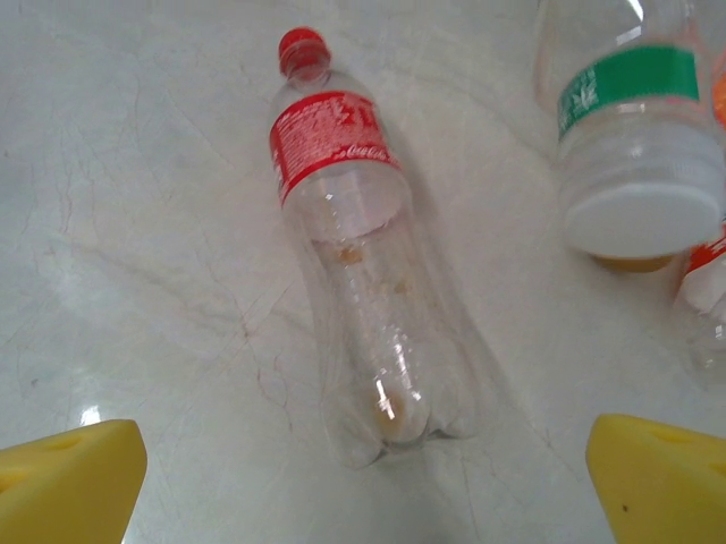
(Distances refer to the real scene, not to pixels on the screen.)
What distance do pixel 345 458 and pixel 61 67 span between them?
0.323m

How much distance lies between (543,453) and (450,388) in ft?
0.181

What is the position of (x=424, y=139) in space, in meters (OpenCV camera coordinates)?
(0.043, -0.085, 0.282)

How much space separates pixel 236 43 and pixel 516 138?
0.212 meters

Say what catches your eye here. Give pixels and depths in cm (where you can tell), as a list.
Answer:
- red-labelled bottle (352,261): 19.6 cm
- green-labelled bottle (635,136)

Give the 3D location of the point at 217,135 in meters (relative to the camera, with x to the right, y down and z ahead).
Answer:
(-0.089, -0.087, 0.280)

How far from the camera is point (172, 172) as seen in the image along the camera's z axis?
26.5 cm

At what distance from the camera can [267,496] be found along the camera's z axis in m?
0.183

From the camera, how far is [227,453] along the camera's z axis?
19.1 cm

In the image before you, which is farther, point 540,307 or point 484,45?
point 484,45

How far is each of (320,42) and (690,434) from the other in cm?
25.3

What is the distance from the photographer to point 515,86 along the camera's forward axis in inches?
12.18

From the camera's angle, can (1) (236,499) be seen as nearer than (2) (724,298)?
Yes

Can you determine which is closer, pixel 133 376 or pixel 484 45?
pixel 133 376

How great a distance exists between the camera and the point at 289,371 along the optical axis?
20.9cm

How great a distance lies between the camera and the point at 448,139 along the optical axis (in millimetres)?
283

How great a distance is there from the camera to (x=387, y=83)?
0.308 meters

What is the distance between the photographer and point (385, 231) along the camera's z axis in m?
0.203
